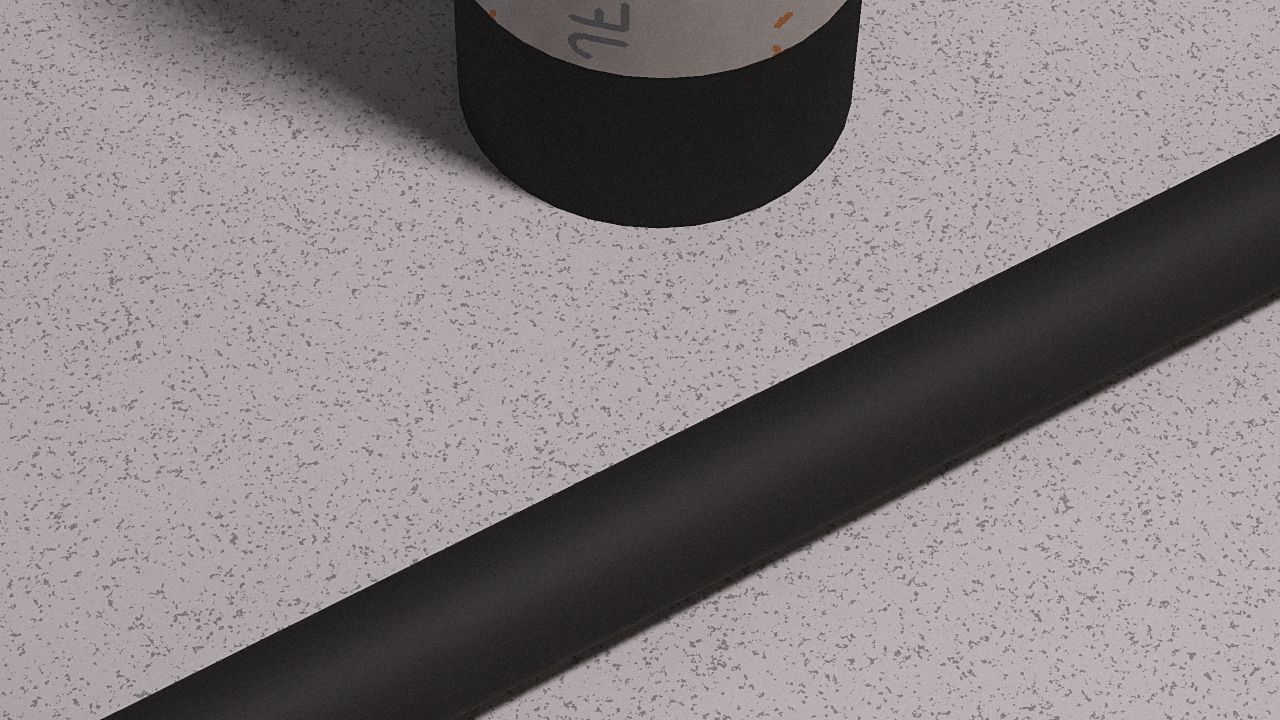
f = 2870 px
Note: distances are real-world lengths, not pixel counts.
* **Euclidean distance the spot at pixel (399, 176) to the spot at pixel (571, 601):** 115 millimeters.
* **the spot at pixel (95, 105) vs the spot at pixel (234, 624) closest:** The spot at pixel (234, 624).
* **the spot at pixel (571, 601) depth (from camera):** 453 millimeters.
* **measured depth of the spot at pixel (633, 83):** 499 millimeters.
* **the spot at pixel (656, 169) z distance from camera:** 516 millimeters.
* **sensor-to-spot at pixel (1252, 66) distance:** 557 millimeters.
